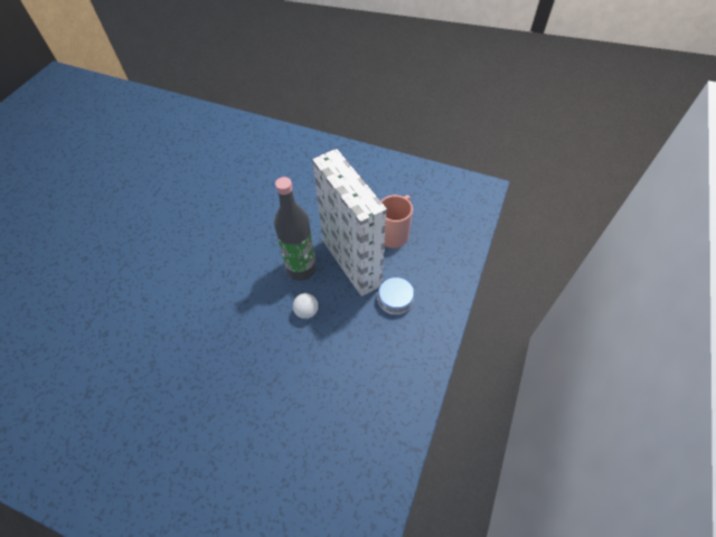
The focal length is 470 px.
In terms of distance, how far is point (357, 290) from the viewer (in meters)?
1.123

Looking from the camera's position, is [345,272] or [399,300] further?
[345,272]

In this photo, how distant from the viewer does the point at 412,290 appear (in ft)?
3.549

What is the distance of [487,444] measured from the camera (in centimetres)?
171.3

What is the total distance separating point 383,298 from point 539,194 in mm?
1627

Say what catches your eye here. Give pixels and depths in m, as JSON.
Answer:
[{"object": "mug", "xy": [397, 212], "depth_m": 1.193}, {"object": "ball", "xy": [305, 305], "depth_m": 1.042}, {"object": "box", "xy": [350, 220], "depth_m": 0.928}, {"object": "can", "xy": [396, 295], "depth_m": 1.074}]

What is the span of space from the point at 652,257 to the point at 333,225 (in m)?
0.652

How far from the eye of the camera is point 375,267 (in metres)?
1.044

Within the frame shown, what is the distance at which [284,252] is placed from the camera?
1052 mm

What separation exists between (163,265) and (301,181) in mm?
431

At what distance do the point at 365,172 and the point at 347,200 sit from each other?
458 mm

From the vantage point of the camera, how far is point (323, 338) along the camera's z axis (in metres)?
1.057

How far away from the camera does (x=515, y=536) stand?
123.4 centimetres

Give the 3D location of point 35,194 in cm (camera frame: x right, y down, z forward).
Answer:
(-90.4, -20.8, 131.0)

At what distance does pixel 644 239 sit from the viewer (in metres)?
0.996

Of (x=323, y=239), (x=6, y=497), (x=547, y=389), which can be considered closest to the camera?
(x=6, y=497)

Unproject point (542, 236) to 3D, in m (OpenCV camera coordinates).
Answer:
(0.877, -0.152, 2.228)

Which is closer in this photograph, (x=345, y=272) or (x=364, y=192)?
(x=364, y=192)
